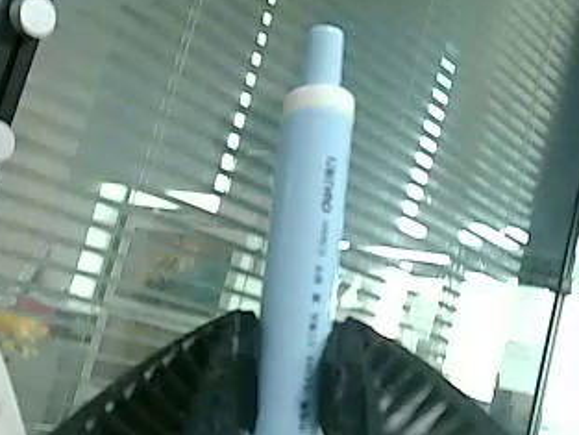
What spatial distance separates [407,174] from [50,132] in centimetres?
47.1

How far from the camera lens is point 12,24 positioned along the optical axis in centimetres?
65.6

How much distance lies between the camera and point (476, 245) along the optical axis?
1133mm

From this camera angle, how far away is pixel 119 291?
0.762 metres

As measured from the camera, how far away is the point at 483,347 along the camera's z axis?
116.4 centimetres

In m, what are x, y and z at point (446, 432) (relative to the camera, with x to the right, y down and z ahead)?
(0.019, 0.026, 0.102)

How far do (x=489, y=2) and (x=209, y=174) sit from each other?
513 mm

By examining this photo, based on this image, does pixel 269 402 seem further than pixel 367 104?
No

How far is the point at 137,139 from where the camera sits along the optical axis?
29.67 inches

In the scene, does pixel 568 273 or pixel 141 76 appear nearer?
pixel 141 76

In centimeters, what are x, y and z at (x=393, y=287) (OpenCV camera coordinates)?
(12.8, 8.7, 102.4)

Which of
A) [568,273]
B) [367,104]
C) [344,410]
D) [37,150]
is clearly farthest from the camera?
[568,273]

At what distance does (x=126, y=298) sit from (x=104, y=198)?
3.79 inches

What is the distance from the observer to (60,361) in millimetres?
731

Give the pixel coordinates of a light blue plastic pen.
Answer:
(317,178)

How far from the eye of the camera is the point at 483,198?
113.4cm

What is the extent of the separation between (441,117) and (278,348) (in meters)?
0.956

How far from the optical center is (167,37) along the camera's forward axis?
762 mm
